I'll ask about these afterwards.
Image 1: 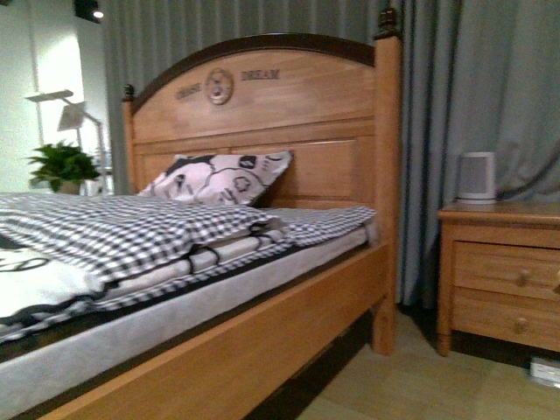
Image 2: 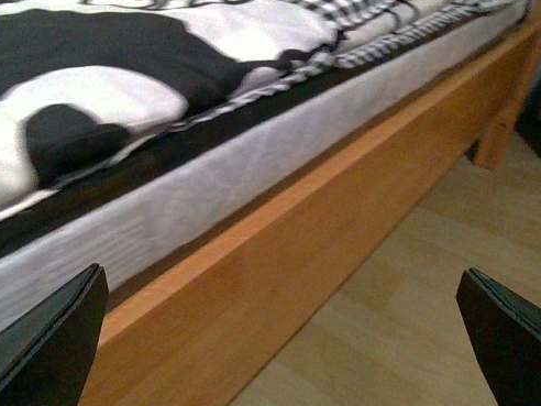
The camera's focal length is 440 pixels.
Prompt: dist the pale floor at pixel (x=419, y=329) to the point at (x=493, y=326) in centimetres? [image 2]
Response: 71.0

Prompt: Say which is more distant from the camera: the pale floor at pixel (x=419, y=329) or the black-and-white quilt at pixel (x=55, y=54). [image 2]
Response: pale floor

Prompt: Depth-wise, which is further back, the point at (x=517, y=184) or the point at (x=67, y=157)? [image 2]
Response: point at (x=517, y=184)

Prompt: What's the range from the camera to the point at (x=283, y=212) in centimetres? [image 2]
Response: 39.9

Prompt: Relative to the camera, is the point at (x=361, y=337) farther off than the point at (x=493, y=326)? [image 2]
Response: yes

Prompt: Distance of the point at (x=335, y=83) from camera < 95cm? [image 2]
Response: yes

